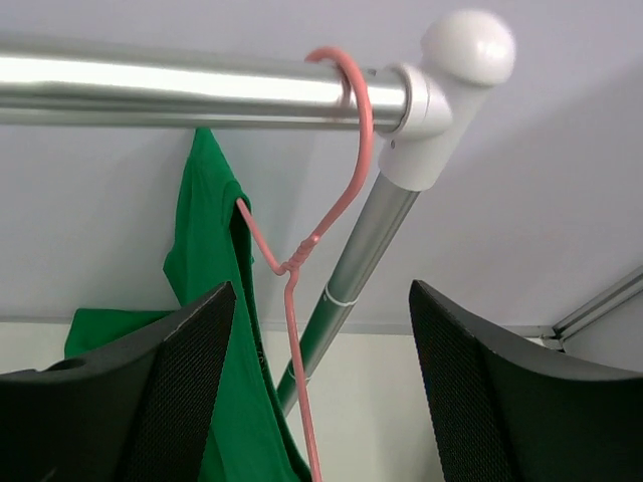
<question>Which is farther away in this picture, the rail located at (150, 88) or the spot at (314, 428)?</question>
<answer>I'd go with the spot at (314, 428).</answer>
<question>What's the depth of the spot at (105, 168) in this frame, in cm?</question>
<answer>It's 37.2 centimetres away.</answer>
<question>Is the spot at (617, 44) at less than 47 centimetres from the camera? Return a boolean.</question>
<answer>true</answer>
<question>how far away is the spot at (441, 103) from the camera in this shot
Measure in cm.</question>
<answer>The depth is 12.6 centimetres.</answer>
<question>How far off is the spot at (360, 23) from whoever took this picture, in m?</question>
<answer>Looks like 0.300 metres.</answer>
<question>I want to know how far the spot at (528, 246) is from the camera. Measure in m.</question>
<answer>Approximately 0.580 metres.</answer>
